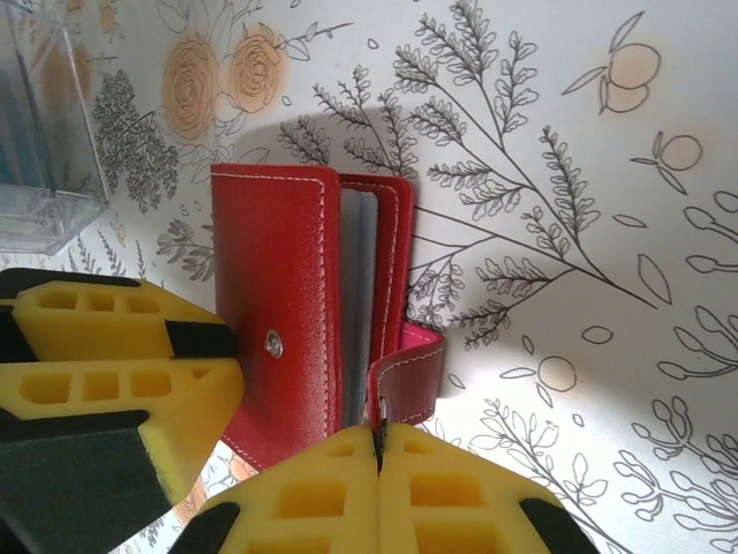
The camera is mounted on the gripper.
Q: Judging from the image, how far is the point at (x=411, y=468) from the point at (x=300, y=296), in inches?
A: 2.4
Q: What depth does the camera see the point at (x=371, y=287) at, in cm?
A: 12.6
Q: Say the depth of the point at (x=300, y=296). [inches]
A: 4.8
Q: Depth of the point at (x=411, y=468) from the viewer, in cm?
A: 7.2
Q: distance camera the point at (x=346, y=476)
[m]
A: 0.070
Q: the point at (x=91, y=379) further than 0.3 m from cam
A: No
